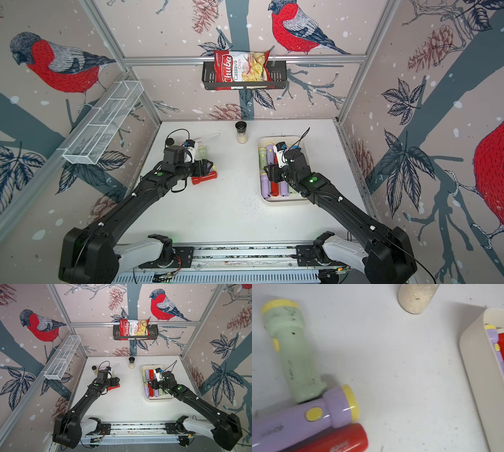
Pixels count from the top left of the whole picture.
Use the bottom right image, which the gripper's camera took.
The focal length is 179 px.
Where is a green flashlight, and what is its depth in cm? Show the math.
Position in the image: (291, 352)
Endpoints: (275, 299), (314, 398)
Size in pixels = sqrt((314 - 275)^2 + (398 - 299)^2) = 106 px
Actual size: about 12.1 cm
Distance = focal length * actual size / size in pixels = 179 * 12.1 / 106 = 20.4 cm
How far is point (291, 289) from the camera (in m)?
0.276
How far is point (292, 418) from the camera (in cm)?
18.5
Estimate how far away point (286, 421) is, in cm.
18.2
